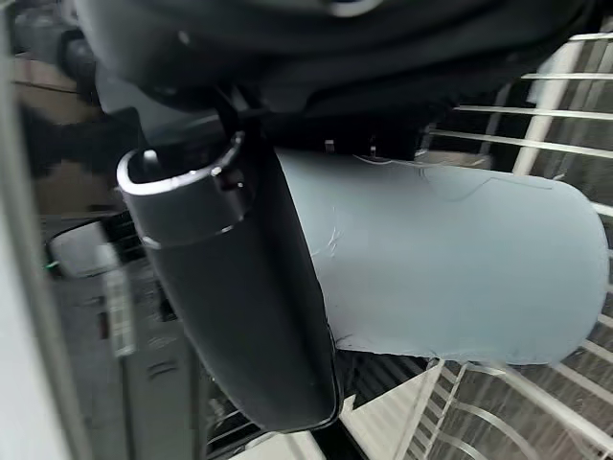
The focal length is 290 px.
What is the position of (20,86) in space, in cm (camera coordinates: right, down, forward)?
(-15.7, -8.4, 15.5)

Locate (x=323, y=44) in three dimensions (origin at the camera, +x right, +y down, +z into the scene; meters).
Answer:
(0.003, -0.031, 0.046)

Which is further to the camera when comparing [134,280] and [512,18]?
[134,280]

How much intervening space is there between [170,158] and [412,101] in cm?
5.0

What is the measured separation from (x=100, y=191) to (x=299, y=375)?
188 millimetres

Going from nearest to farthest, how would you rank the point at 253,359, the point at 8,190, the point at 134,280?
the point at 253,359
the point at 8,190
the point at 134,280

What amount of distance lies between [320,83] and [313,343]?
0.061 metres

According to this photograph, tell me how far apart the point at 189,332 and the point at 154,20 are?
0.063 metres

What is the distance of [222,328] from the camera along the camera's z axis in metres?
0.069

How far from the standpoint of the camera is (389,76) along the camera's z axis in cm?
5.2

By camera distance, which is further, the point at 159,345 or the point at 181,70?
the point at 159,345

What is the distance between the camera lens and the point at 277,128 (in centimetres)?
7.3

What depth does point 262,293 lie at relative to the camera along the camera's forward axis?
6.5cm

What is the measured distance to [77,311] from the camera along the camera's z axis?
0.657ft

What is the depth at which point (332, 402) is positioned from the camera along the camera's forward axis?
0.291 feet

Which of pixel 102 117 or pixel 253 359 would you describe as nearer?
pixel 253 359

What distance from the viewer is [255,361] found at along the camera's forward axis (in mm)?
75

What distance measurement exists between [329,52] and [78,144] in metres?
0.195

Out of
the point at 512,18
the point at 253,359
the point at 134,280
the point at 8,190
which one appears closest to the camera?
the point at 512,18

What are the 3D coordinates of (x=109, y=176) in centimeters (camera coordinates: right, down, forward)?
(-13.0, -4.2, 19.2)

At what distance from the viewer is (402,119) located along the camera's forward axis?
73mm

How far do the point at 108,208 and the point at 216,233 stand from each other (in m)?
0.185

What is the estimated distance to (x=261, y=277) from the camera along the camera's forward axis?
63mm
